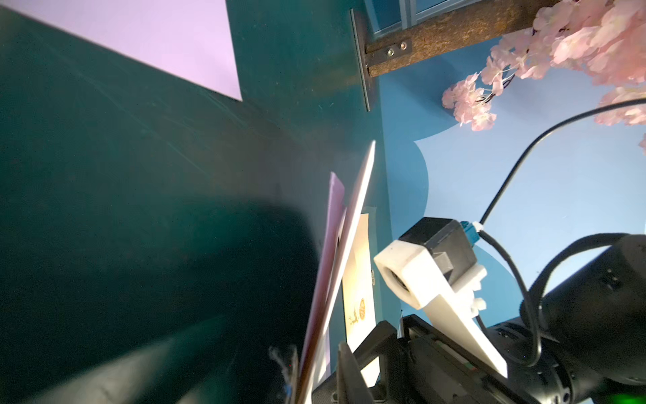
**Question:** Say the depth of the spot at pixel (x=417, y=331). (in millimetres) Number only.
**Answer:** 182

**Question:** How far is the spot at pixel (x=263, y=389) from where the picture was taken in millimetres? Number only.
**Answer:** 118

**Question:** how far away is the spot at pixel (x=472, y=199) from the camera in this shot
(in millimetres) Number only.
**Answer:** 578

**Question:** If I drew a straight line from the spot at pixel (x=575, y=317) to the spot at pixel (x=80, y=14), how long would it be in millimetres? Number only.
**Answer:** 266

**Question:** For this image, determine the depth of the spot at pixel (x=495, y=370). (in millimetres) Number only.
**Answer:** 129

